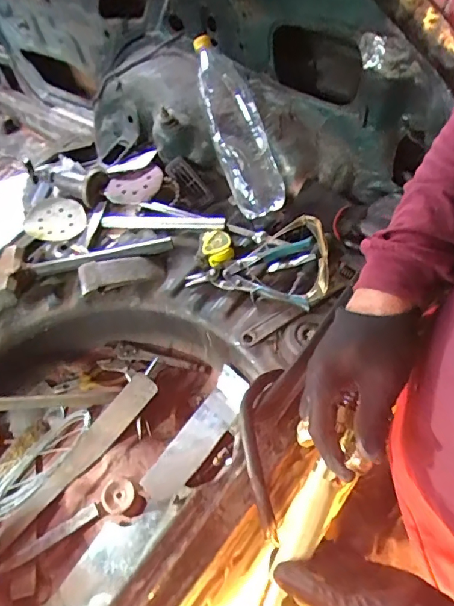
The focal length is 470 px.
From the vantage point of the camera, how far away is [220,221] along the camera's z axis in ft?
2.918

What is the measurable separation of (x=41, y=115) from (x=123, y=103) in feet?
3.269

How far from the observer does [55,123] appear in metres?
1.855

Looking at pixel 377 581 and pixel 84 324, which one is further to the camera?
pixel 84 324

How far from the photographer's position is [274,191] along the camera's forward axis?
0.911m

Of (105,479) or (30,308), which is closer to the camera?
(105,479)

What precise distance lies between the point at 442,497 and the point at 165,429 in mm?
596

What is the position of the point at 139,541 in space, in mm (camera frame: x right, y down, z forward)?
(-142, 390, 768)

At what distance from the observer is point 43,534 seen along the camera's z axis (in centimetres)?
79.6

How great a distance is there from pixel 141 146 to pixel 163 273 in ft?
1.176

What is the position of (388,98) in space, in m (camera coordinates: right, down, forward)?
(0.265, -0.337, 0.774)

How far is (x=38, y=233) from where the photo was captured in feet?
3.196

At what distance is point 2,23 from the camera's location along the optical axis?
1837 millimetres

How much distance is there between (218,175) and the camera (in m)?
0.972

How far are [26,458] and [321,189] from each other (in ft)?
2.485

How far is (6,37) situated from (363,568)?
2.178 metres

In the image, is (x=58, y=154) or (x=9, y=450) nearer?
(x=9, y=450)

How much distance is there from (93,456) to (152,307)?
291 millimetres

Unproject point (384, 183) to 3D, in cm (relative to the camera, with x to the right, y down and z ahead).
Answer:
(30.3, -23.0, 90.3)

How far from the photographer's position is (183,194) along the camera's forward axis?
0.986m

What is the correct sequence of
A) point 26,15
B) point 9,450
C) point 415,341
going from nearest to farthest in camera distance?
point 415,341 → point 9,450 → point 26,15

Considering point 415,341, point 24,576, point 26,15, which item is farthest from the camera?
point 26,15

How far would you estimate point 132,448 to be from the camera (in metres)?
0.858
